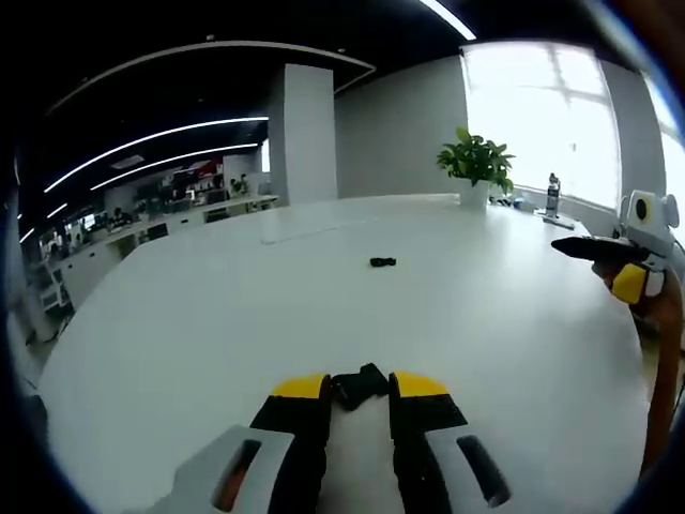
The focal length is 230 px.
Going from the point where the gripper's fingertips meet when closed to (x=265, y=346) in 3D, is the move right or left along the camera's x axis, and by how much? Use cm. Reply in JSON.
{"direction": "left", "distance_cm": 6.5}

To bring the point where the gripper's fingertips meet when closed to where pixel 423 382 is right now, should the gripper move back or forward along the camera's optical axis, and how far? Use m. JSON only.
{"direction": "back", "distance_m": 0.036}

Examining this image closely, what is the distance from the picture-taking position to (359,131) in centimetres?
307.1

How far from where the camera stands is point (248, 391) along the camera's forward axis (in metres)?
0.118

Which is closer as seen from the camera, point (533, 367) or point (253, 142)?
point (533, 367)

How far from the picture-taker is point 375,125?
9.216 ft

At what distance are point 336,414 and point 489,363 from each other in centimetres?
10.8

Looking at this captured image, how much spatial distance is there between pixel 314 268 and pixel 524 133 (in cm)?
249.0

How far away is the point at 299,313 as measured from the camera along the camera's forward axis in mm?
201

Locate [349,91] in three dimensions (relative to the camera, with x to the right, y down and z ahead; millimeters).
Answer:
(-61, -2943, 2906)

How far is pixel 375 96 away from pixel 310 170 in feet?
4.938

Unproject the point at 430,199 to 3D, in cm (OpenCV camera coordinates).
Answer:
(39.2, -35.4, 106.5)

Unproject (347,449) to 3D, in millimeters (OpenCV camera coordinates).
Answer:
(-3, 88, 86)

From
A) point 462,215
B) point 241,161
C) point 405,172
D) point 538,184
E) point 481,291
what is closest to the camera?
point 481,291

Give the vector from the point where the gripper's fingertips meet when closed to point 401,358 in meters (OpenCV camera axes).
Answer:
(0.036, 0.010, 0.021)

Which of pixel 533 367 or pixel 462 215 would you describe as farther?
pixel 462 215

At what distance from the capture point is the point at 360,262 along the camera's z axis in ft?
1.012

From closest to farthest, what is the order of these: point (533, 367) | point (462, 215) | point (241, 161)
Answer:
point (533, 367), point (462, 215), point (241, 161)

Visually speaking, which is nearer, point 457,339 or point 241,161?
point 457,339

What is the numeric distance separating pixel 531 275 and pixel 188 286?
477 millimetres

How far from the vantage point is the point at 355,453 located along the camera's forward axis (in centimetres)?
8.4

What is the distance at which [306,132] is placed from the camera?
2519mm

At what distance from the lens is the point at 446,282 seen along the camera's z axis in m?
0.244

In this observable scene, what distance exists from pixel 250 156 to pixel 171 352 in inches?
239.03

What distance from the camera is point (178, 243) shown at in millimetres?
509

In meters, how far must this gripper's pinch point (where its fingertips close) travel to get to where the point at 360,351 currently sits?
0.031

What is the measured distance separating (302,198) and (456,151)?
235.2 cm
